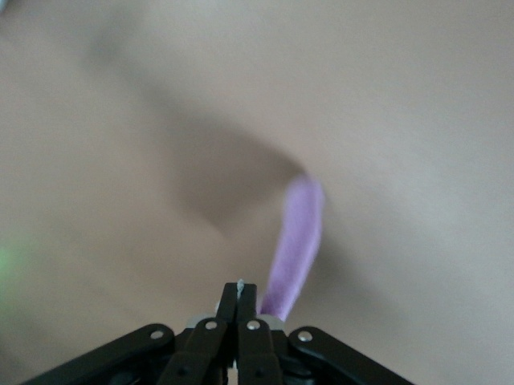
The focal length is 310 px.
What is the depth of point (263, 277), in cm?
49.7
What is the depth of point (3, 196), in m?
0.483
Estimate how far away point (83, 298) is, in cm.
54.4
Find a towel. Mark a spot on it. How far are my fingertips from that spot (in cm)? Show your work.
Where the fingertips would meet: at (239, 313), depth ≈ 16.4 cm
Towel: at (295, 241), depth ≈ 45.1 cm
Ahead = object depth − fingertip depth = 45.1 − 16.4 = 28.7 cm
Right of the fingertips ≈ 6.3 cm
Down from the fingertips ≈ 0.3 cm
Straight-line distance = √(ahead² + right² + down²) = √(28.7² + 6.3² + 0.3²) = 29.4 cm
